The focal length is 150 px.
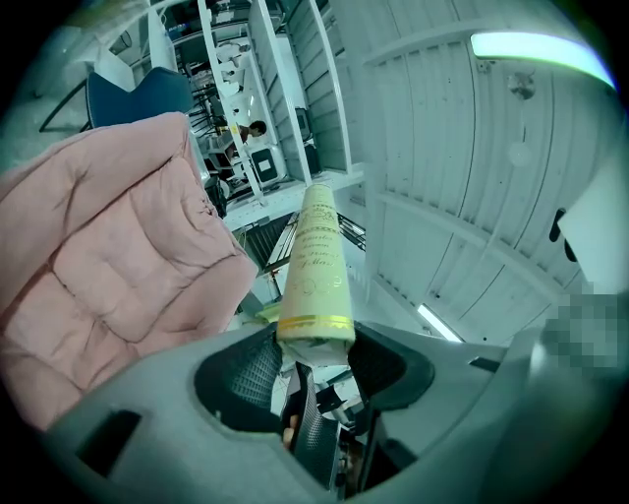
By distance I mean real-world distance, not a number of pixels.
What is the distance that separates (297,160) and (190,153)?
1030 millimetres

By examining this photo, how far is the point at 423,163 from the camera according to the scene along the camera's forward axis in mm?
1424

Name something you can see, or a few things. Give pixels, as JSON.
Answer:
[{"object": "pink cushion", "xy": [99, 267]}]

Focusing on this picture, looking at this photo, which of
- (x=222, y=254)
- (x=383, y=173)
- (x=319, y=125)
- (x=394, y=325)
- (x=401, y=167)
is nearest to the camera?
(x=222, y=254)

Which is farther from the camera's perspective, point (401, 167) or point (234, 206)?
point (401, 167)

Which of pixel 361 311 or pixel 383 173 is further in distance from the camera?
pixel 361 311

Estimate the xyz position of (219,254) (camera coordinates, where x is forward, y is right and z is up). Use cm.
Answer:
(46.5, -32.7, -1.3)

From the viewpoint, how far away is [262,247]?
416.7 centimetres

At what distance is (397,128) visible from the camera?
4.775 feet

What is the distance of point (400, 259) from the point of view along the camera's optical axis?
253.7 cm

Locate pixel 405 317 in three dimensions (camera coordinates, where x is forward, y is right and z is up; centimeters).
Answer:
(294.3, 209.6, -153.4)

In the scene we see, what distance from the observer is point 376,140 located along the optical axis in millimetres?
1712

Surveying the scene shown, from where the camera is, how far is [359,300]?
4228mm

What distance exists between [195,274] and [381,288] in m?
3.485

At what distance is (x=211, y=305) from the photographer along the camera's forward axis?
40.1cm

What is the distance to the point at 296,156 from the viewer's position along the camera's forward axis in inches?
45.57

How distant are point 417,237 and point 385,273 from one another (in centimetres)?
131.8

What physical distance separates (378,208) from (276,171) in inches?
75.04
